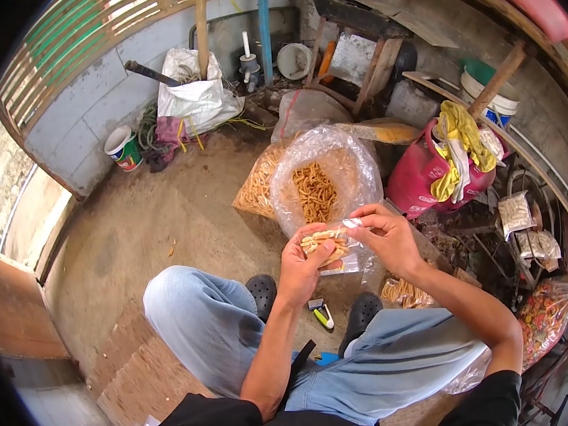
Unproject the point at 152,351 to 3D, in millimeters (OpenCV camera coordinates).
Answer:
(-539, 536, 615)

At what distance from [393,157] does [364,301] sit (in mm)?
617

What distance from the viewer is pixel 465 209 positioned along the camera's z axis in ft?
2.902

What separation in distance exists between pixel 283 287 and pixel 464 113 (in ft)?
2.290

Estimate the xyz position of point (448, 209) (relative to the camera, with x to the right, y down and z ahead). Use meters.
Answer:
(0.760, -0.023, 0.804)

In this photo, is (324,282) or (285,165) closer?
(285,165)

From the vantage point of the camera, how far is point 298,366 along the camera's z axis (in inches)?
16.45

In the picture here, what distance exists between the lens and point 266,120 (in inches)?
40.69

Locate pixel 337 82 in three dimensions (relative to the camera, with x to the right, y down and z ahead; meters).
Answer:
(0.326, -0.857, 1.201)

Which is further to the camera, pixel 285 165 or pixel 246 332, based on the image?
pixel 285 165

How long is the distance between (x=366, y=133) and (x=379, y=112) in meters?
0.564

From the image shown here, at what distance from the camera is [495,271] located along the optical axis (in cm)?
71.3

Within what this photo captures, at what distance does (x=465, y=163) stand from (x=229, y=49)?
135.5 cm

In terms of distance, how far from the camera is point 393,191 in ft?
2.602

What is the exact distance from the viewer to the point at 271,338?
0.321 m

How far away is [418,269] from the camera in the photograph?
0.255 metres

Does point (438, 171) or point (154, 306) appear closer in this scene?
point (154, 306)

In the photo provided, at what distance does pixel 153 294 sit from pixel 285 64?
1431mm

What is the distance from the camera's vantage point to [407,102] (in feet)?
2.856

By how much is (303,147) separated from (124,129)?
92.8 centimetres

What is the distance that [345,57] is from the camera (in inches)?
36.51

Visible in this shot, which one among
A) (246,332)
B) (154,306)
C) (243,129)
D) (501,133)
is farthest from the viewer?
(243,129)

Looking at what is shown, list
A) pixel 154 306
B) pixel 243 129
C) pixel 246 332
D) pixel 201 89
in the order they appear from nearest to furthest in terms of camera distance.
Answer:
pixel 154 306
pixel 246 332
pixel 201 89
pixel 243 129
